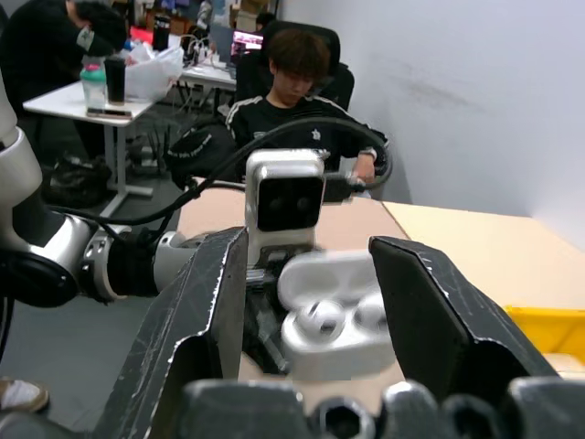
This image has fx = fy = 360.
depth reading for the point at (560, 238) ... 75.0 centimeters
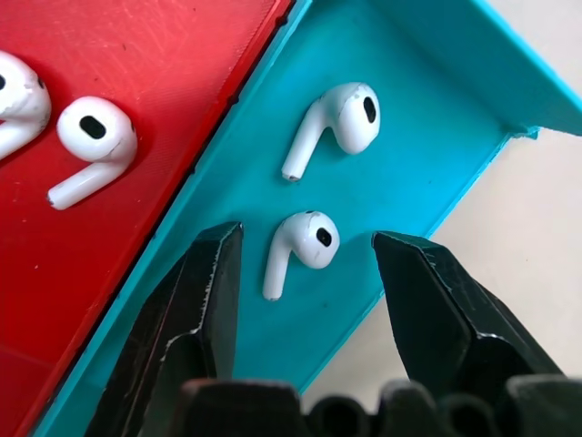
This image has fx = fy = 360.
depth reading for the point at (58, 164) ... 8.9 centimeters
